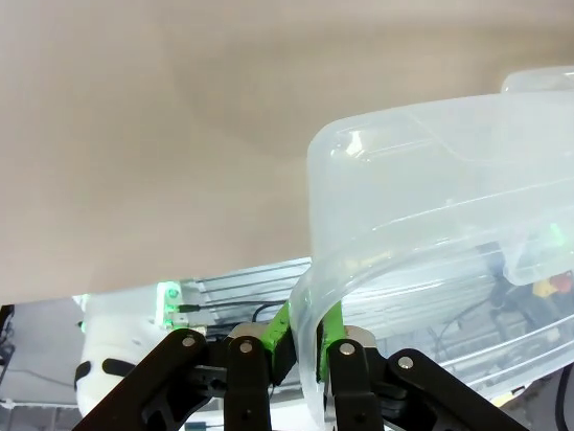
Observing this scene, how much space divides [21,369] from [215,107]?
3.014 metres

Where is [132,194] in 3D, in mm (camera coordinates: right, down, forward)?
(-139, -19, 322)

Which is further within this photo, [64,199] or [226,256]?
[226,256]

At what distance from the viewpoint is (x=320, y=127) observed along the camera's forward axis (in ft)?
0.991

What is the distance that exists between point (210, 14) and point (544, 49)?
29.0 cm

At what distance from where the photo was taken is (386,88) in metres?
0.284

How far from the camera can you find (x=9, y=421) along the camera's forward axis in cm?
245.8

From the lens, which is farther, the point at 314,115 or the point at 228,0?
the point at 314,115

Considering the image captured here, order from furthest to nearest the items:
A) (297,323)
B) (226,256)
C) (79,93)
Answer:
1. (226,256)
2. (79,93)
3. (297,323)

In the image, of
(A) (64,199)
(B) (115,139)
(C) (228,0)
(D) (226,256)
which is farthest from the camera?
(D) (226,256)

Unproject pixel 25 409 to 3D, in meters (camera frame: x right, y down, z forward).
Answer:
(-2.405, 1.782, 2.559)

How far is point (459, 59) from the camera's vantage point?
0.271 metres

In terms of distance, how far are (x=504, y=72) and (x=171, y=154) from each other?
0.978 feet

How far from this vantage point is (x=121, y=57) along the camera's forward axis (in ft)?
0.793

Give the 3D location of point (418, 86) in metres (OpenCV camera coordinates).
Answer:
(0.108, -0.106, 0.285)

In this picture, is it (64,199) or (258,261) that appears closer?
(64,199)

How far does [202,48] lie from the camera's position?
0.248 m

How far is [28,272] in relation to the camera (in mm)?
371

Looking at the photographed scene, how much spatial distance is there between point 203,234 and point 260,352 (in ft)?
0.869

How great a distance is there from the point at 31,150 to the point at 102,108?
0.084 metres

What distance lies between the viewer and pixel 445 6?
241mm

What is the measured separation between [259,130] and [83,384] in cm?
40.8

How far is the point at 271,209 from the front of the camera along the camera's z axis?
0.353 meters
